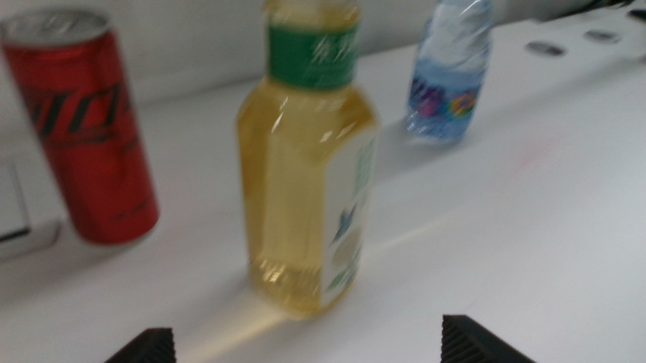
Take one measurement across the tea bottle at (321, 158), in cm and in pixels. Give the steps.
True size ≈ 6.2 cm
Endpoints: (239, 158), (373, 158)
Apparent size = 373 - 239 = 134 px
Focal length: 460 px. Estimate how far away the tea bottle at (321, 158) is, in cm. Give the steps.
Depth = focal length × true size / apparent size = 460 × 6.2 / 134 = 21.3 cm
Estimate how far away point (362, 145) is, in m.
0.202
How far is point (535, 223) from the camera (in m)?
0.336
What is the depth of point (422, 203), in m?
0.345
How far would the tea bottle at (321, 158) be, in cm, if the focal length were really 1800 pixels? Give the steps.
Depth = focal length × true size / apparent size = 1800 × 6.2 / 134 = 83.3 cm
